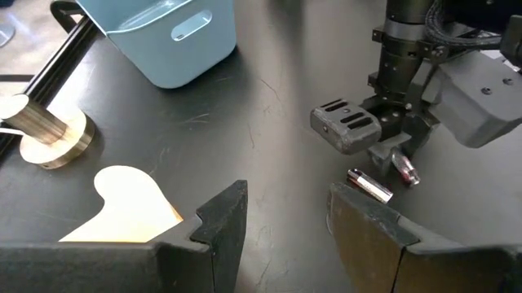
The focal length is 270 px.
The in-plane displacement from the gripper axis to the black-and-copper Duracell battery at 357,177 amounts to 98 mm right and 79 mm down.
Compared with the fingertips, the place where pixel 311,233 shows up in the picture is lower.
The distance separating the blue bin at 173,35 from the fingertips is 345 mm.
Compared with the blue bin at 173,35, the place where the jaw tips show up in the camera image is lower.
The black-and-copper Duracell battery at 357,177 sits 218 mm from the gripper's fingertips.
